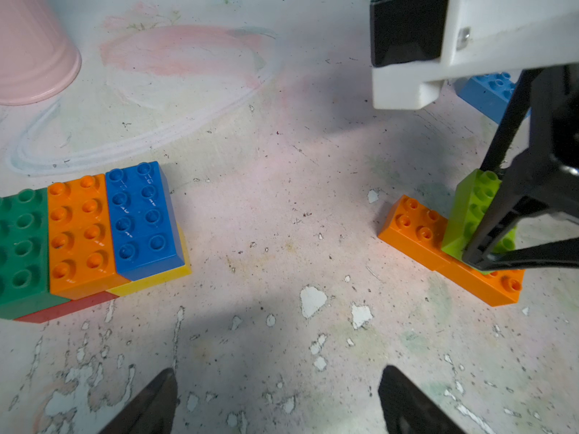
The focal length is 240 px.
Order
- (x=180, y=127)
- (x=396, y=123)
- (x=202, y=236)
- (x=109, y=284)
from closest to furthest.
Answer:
(x=109, y=284) → (x=202, y=236) → (x=180, y=127) → (x=396, y=123)

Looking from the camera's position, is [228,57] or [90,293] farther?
[228,57]

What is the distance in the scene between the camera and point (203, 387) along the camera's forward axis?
0.14m

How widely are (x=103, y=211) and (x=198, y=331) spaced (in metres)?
0.09

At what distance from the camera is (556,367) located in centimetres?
17.2

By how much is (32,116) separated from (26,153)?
0.04 meters

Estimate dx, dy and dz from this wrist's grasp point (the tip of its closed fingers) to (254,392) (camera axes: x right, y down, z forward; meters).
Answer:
(-0.017, 0.044, 0.050)

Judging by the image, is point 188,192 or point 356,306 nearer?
point 356,306

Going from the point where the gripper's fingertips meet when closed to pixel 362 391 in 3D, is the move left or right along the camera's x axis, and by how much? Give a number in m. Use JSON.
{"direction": "right", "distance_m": 0.049}

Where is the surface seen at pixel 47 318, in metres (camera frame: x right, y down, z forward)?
(-0.147, 0.058, 0.138)

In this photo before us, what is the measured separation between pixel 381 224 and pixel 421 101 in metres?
0.11

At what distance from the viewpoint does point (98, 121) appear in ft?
0.69

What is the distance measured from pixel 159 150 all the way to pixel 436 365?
25.6 cm

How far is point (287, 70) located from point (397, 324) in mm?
244

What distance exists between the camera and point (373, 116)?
249 millimetres

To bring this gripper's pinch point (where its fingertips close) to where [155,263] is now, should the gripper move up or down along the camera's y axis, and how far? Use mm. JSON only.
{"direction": "up", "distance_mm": 32}

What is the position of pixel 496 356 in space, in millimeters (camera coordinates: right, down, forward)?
(142, 90, 169)

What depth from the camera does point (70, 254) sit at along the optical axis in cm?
12.6

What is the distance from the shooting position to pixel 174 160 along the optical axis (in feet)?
0.66

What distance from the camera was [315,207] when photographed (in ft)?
0.65

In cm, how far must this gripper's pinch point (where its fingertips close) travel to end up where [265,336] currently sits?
6.7

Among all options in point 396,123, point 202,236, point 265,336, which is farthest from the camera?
point 396,123

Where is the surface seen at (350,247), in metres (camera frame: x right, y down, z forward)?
(0.046, 0.023, 0.188)

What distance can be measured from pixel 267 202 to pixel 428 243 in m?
0.12

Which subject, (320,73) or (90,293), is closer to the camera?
(90,293)

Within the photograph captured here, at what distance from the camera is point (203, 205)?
188mm

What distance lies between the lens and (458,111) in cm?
26.6
